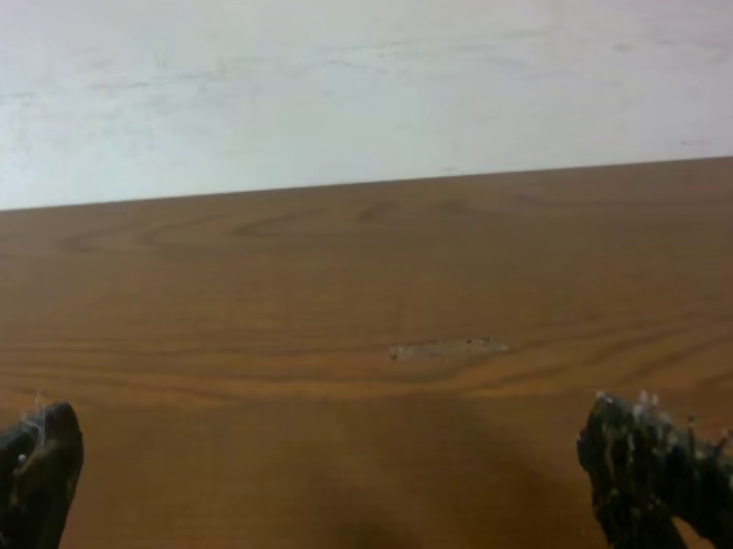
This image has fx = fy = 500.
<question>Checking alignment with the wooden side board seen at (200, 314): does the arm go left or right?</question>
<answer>Left</answer>
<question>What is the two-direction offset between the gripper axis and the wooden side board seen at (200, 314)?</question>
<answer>Left: 10.3 cm; down: 13.7 cm</answer>
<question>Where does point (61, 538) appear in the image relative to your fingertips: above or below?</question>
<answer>Below</answer>
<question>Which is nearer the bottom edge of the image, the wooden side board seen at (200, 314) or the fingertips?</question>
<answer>The fingertips</answer>
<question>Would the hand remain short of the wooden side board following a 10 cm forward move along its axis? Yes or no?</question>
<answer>Yes</answer>
